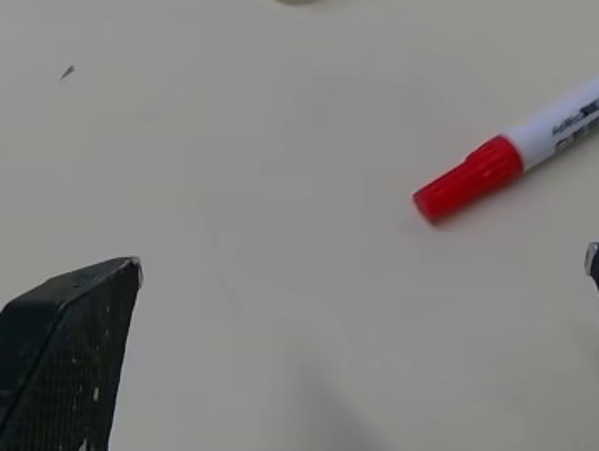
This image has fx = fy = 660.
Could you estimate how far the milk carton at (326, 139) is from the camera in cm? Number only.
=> not found
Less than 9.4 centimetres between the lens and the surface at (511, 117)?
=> no
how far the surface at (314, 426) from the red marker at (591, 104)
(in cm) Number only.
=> 12.4
